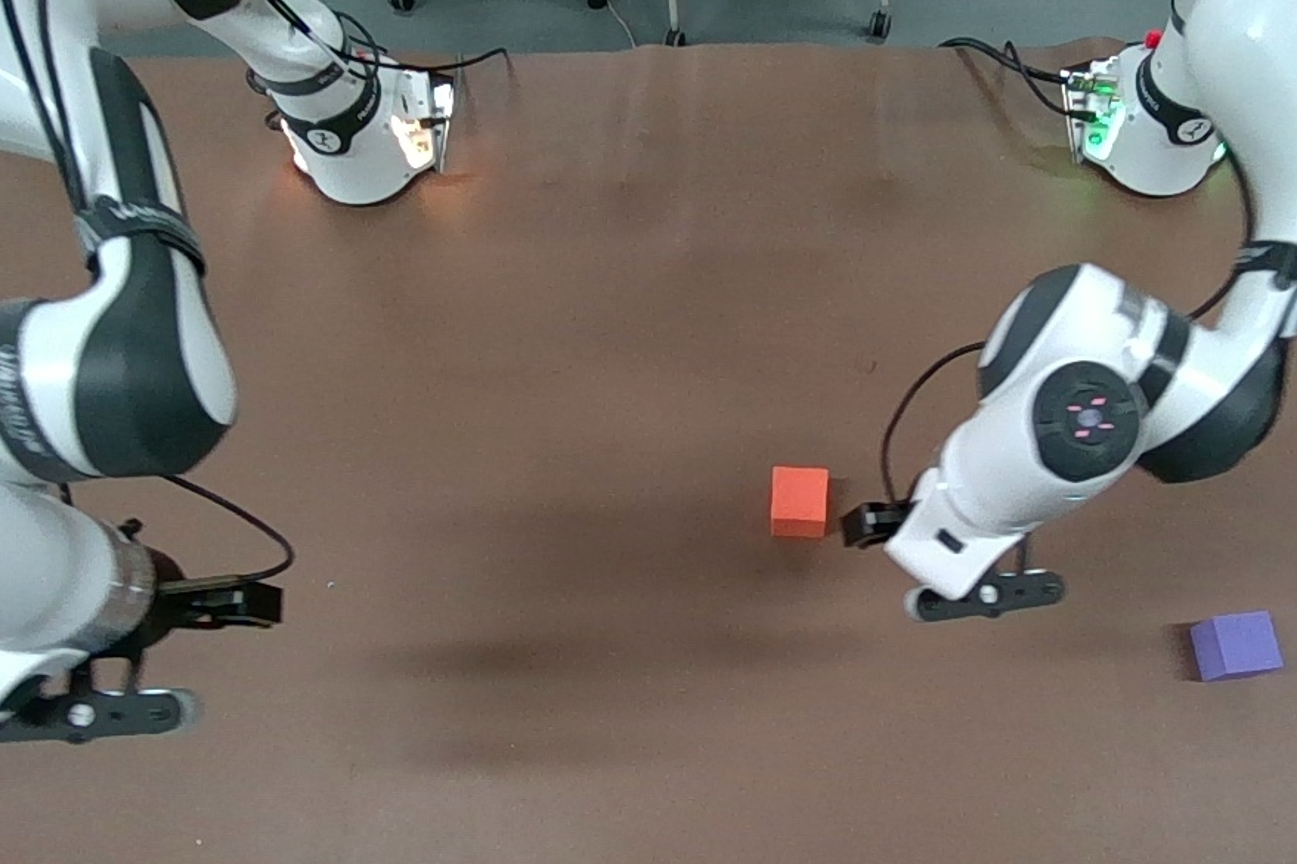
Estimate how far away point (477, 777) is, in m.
1.043
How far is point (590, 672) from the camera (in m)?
1.074
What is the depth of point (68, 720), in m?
0.590
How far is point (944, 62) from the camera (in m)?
1.361
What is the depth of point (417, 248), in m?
1.275
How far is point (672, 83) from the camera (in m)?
1.346
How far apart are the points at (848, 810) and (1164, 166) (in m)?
0.884
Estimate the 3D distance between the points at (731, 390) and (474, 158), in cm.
50.2
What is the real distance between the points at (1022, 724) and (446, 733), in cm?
61.8
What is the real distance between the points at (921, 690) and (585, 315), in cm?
61.4
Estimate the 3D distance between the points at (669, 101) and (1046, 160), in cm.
51.7
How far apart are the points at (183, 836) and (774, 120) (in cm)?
110.9
